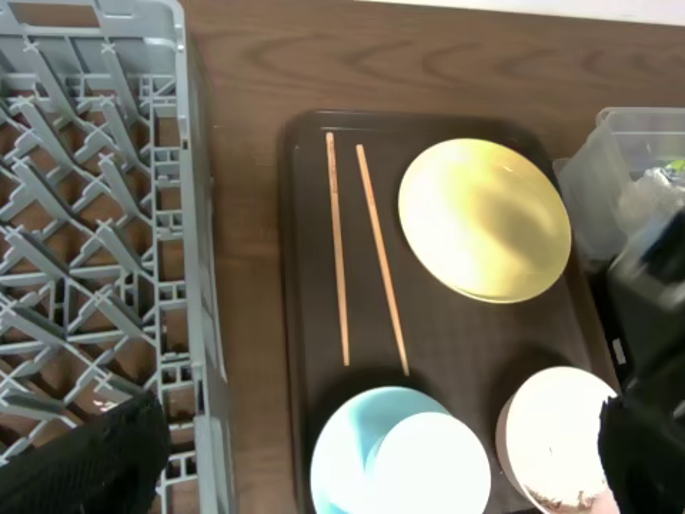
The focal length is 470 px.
Comparing how far point (244, 147) and point (513, 49) are from the camera, the nearer is point (244, 147).
Comparing how far point (664, 391) and point (575, 406) are from the camera, the nearer is point (664, 391).
Point (180, 53) has a depth from the camera of 386 mm.
Point (513, 49) lies at a distance from point (541, 433) of about 475 mm.
